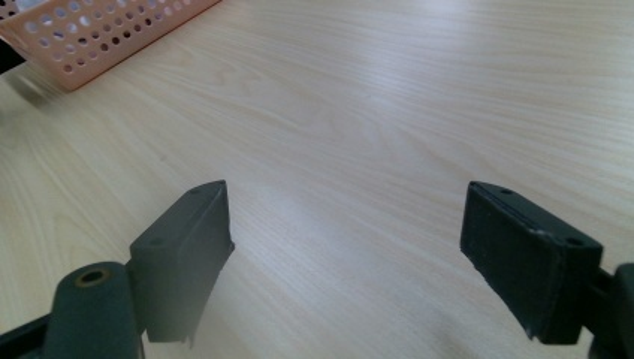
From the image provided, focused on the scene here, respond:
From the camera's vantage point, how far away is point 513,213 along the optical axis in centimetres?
7.8

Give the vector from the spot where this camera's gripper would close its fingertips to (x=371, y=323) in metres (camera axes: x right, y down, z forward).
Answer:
(0.015, 0.056, 0.028)

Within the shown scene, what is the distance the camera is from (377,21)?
0.315 m

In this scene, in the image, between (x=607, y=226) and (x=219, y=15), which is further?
(x=219, y=15)

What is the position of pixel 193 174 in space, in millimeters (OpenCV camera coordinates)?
(-87, -3, 229)

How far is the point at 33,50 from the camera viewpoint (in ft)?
1.069

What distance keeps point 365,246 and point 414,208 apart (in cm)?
3.4

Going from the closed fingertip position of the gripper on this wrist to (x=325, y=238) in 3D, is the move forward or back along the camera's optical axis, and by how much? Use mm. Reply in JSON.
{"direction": "forward", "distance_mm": 61}

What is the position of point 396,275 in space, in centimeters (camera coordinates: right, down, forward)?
(3.8, 4.5, 15.2)

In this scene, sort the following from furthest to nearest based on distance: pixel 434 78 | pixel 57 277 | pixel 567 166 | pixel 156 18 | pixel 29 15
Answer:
pixel 156 18
pixel 29 15
pixel 434 78
pixel 57 277
pixel 567 166

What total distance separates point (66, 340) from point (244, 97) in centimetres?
25.1

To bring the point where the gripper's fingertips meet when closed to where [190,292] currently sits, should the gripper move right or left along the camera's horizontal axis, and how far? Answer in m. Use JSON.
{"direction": "left", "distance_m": 0.037}

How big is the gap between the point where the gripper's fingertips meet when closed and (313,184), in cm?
8.8

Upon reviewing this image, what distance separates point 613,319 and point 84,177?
309 millimetres

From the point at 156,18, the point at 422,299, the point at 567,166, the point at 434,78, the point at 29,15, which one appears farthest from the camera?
the point at 156,18

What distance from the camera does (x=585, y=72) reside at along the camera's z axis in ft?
0.692

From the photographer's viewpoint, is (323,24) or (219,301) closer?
(219,301)

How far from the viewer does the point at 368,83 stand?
25.4 centimetres

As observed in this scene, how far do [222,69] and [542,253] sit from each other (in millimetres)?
315

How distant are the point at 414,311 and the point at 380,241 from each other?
37mm

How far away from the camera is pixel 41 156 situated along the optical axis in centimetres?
29.1

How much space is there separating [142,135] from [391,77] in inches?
8.32

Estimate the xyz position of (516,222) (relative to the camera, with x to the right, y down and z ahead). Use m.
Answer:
(0.046, 0.010, 0.075)

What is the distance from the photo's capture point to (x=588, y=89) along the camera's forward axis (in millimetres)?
201

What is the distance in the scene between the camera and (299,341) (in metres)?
0.142

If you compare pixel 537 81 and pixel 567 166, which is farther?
pixel 537 81

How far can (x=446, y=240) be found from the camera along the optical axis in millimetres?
158
